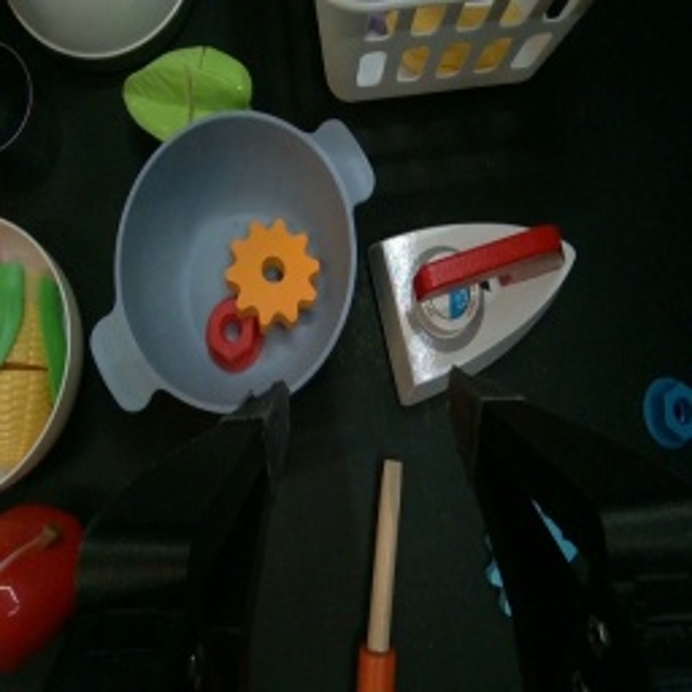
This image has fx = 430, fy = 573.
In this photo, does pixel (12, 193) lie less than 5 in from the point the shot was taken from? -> no
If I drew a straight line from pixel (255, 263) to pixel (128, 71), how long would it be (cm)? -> Roughly 14.6 cm in a straight line.
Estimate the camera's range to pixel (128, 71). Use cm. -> About 28.6 cm from the camera.
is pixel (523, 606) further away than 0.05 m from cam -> yes
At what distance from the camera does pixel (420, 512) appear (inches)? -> 10.3 in or so.
